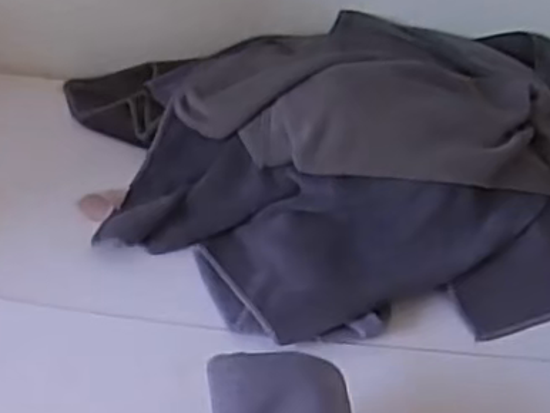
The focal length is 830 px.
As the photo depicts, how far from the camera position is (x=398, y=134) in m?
0.62

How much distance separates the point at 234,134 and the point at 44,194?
0.531ft

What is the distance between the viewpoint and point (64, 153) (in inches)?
26.82

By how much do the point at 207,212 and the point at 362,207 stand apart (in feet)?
0.39

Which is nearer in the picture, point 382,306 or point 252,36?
point 382,306

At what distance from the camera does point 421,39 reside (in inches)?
27.09

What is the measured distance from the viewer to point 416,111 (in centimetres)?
62.2

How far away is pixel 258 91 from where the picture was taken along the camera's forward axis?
63.7 centimetres

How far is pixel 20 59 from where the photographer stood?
731 mm

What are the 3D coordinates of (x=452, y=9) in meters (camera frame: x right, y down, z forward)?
(0.145, -0.164, 0.702)

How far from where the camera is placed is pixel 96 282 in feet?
2.02

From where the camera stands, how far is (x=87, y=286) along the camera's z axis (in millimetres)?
613

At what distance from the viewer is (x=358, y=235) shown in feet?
2.03

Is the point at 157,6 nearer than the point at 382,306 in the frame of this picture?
No

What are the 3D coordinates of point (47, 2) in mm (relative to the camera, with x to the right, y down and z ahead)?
(-199, -180, 701)

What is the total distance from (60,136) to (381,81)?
0.27 metres

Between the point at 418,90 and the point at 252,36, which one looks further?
the point at 252,36

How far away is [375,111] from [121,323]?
0.794 ft

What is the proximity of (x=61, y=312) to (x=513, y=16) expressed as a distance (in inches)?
17.27

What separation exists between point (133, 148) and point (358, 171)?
19.6 cm

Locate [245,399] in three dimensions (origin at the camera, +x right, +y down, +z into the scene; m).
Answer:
(-0.017, 0.106, 0.461)
